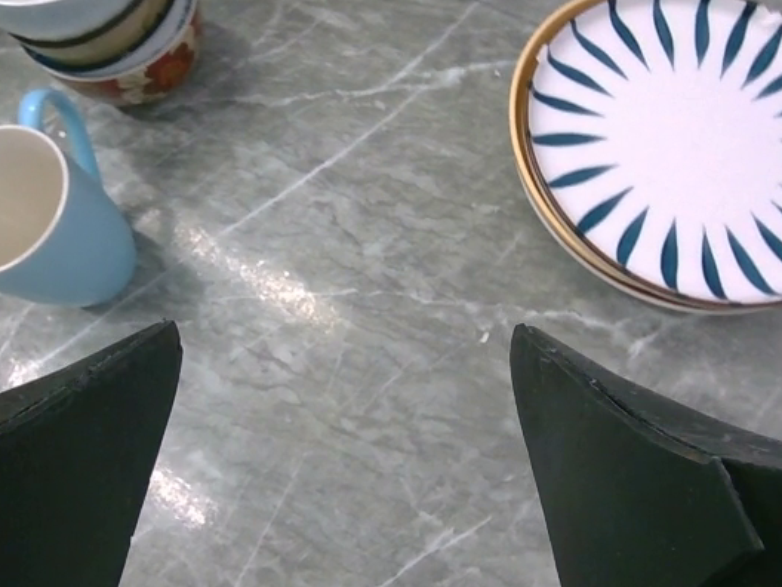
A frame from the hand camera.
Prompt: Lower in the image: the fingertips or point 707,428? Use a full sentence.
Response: Point 707,428 is lower in the image.

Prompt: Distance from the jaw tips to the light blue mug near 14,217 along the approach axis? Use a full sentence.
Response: The forward distance from the fingertips along the gripper's axis to the light blue mug near 14,217 is 15.5 cm.

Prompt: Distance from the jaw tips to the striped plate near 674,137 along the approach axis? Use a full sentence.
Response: The forward distance from the fingertips along the gripper's axis to the striped plate near 674,137 is 19.0 cm.

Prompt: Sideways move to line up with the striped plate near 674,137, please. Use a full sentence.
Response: I need to move sideways to line up with the striped plate near 674,137, and the move is 18.3 cm right.

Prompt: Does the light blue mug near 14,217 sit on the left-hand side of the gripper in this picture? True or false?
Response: True.

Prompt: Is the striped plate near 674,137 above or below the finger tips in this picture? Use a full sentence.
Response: The striped plate near 674,137 appears above the finger tips in the picture.

